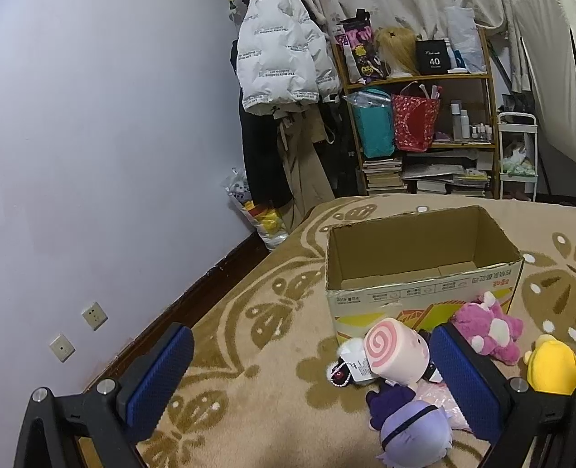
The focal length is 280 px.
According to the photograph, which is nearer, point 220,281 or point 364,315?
point 364,315

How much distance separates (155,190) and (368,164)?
98.7 cm

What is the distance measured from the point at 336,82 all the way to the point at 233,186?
69.0cm

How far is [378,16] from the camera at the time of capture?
3.433 feet

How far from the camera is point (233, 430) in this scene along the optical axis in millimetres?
276

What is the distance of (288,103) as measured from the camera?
0.997 meters

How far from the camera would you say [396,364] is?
0.802 ft

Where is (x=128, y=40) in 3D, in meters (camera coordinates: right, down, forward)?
(-0.726, -0.853, 0.861)

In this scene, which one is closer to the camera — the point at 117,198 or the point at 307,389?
the point at 307,389

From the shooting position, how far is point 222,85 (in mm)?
1315

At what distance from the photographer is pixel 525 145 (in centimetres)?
93.2

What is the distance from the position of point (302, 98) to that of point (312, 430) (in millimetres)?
1043

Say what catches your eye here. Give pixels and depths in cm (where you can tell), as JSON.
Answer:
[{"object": "yellow plush", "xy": [552, 364]}, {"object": "purple-haired doll", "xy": [412, 436], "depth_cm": 18.4}, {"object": "magenta plush", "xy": [491, 327], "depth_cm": 24.3}, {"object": "pink swirl-headed plush", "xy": [396, 350], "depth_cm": 25.0}, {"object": "shelf", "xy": [450, 77], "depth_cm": 91.7}]

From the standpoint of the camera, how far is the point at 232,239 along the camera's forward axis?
1.496m

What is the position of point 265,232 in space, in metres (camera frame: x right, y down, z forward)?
(-0.116, -0.008, 1.462)

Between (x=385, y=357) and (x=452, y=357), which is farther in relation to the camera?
(x=385, y=357)

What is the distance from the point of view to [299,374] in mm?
332

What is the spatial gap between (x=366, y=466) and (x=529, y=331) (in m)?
0.280
